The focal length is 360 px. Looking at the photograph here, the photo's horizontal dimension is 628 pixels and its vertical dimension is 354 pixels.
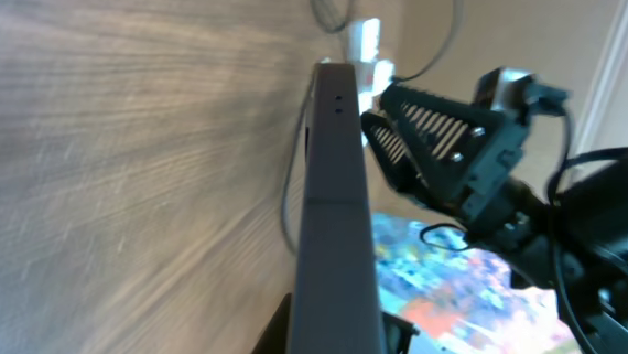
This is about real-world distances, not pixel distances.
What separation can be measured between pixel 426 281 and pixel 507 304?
0.709 ft

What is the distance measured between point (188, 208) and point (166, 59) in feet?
0.360

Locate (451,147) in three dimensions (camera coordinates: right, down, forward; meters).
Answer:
(0.089, -0.019, 0.232)

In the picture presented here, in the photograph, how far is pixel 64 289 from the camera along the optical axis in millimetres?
190

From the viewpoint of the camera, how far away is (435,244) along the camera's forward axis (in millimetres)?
984

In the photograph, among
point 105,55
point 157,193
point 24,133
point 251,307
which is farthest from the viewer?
point 251,307

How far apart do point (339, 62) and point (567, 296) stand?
39.0 cm

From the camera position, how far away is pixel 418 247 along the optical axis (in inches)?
40.04

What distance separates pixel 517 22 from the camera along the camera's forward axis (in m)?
0.799

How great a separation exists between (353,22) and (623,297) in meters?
0.457

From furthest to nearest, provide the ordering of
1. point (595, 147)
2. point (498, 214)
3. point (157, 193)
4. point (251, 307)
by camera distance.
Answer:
point (595, 147)
point (251, 307)
point (498, 214)
point (157, 193)

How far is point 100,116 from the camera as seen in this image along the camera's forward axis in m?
0.192

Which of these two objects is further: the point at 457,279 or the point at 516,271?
the point at 457,279

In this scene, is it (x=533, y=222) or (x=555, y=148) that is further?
(x=555, y=148)

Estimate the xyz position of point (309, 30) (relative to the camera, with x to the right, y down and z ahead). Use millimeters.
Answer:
(-6, -165, 406)

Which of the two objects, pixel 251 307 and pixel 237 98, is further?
pixel 251 307

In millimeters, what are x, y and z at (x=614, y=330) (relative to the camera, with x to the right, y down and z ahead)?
(221, 113, 261)

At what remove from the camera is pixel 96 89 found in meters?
0.187

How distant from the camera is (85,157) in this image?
18.8 cm

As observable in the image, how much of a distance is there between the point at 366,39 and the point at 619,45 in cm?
58.3

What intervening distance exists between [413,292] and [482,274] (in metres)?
0.199

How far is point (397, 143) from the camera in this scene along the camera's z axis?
0.317m

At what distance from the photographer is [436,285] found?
102.1 cm
